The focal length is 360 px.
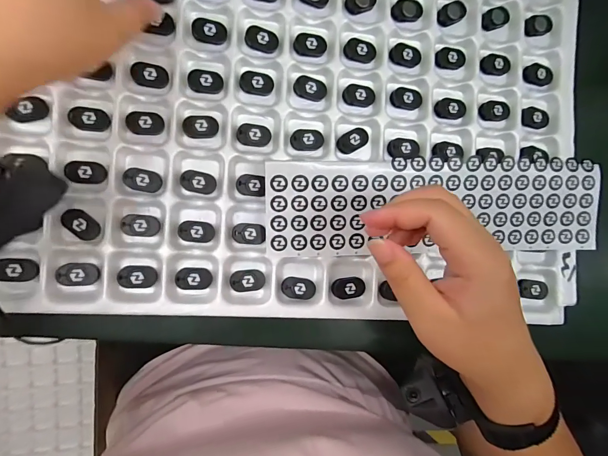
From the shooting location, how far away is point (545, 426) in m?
0.238

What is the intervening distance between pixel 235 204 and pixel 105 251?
10.8 centimetres

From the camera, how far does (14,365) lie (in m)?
0.680

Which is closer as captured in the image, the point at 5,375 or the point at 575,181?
the point at 575,181

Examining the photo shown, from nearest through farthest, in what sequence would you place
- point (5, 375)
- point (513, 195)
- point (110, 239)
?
point (110, 239) → point (513, 195) → point (5, 375)

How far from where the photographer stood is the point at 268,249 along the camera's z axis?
0.971 ft

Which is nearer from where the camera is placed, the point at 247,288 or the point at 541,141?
the point at 247,288

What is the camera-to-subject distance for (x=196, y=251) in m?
0.292

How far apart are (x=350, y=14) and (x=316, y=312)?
26.8 centimetres

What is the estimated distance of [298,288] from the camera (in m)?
0.305

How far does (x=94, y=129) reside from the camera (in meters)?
0.291

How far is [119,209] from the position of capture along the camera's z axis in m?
0.289

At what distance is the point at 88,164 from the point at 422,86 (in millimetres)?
295

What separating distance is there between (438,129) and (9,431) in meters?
0.915

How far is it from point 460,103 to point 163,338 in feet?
1.145

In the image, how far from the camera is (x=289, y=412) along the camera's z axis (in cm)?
29.6

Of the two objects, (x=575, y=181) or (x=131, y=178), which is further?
(x=575, y=181)

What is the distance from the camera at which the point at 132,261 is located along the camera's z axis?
0.292 m

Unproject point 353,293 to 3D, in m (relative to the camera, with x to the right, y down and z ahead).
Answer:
(0.043, 0.057, 0.309)

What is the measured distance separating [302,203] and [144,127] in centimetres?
14.4

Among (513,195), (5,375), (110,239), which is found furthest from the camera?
(5,375)

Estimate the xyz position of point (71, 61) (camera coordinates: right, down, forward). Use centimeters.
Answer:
(-12.7, -9.1, 19.4)

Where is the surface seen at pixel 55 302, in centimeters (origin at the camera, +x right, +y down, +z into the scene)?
(-19.0, 5.7, 27.3)
